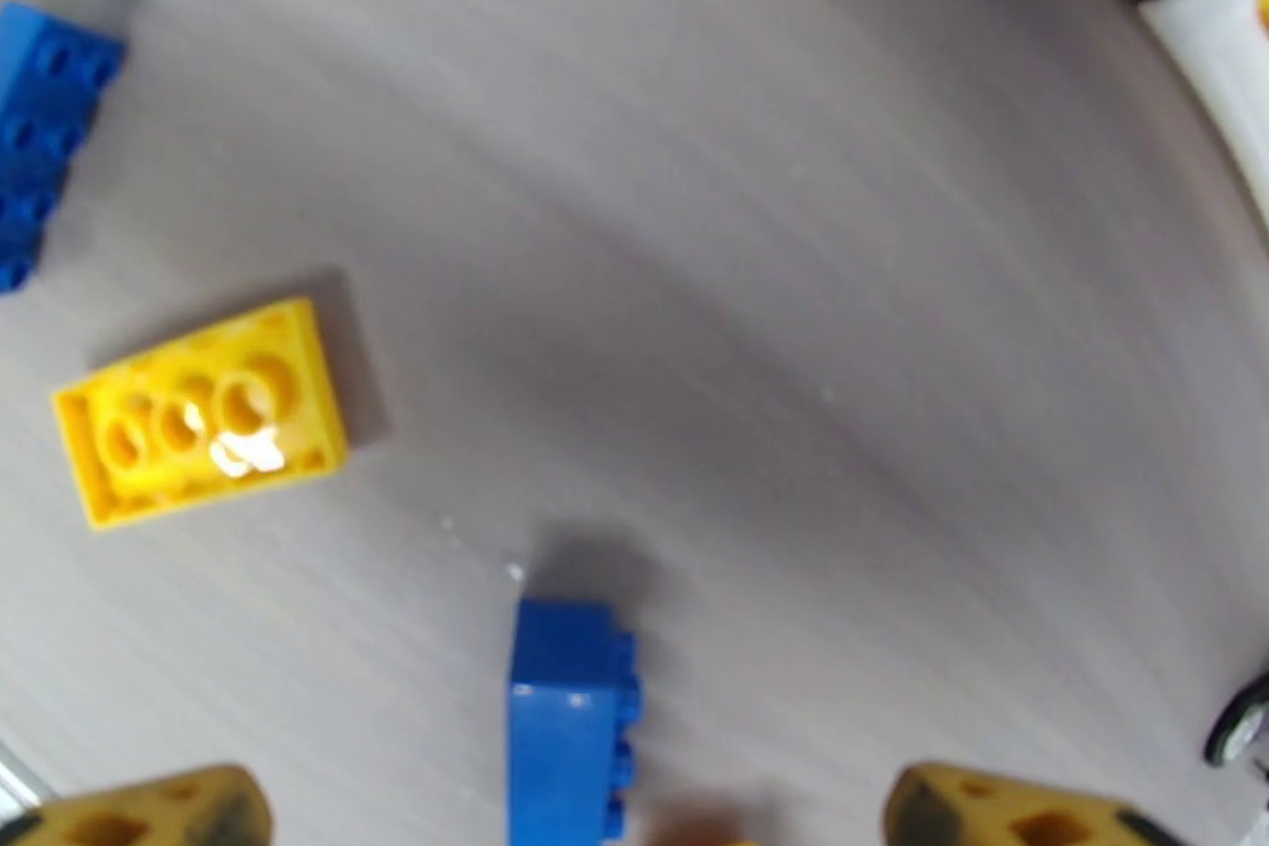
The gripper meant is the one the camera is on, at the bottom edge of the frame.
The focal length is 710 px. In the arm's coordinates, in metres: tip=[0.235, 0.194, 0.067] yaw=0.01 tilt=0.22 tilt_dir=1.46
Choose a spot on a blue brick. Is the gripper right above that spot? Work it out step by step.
Blue brick: pixel (568, 743)
Spot straight below the gripper: (596, 716)
Offset right in the image: about -0.005 m
Offset up in the image: about -0.006 m
Image right, in the arm's axes = (cos(yaw), sin(yaw)) = (cos(0.01), sin(0.01)) = (1.000, 0.010)
Image up, in the arm's axes = (-sin(yaw), cos(yaw)) = (-0.010, 1.000)
Move = offset right * image right + offset up * image up = -0.005 * (1.000, 0.010) + (-0.006) * (-0.010, 1.000) = (-0.005, -0.006) m
Goal = tip + move = (0.235, 0.194) + (-0.005, -0.006) = (0.230, 0.188) m
Distance to move = sqrt((-0.005)^2 + (-0.006)^2) = 0.008 m
Lined up (within 0.02 m)? 0.008 < 0.02, so yes
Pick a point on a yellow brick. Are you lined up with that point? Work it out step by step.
Yellow brick: pixel (199, 409)
Spot straight below the gripper: (596, 716)
Offset right in the image: about -0.073 m
Offset up in the image: about 0.052 m
Image right, in the arm's axes = (cos(yaw), sin(yaw)) = (cos(0.01), sin(0.01)) = (1.000, 0.010)
Image up, in the arm's axes = (-sin(yaw), cos(yaw)) = (-0.010, 1.000)
Move = offset right * image right + offset up * image up = -0.073 * (1.000, 0.010) + 0.052 * (-0.010, 1.000) = (-0.074, 0.051) m
Goal = tip + move = (0.235, 0.194) + (-0.074, 0.051) = (0.161, 0.245) m
Distance to move = sqrt((-0.074)^2 + 0.051^2) = 0.090 m
Lined up (within 0.02 m)? 0.090 >= 0.02, so no
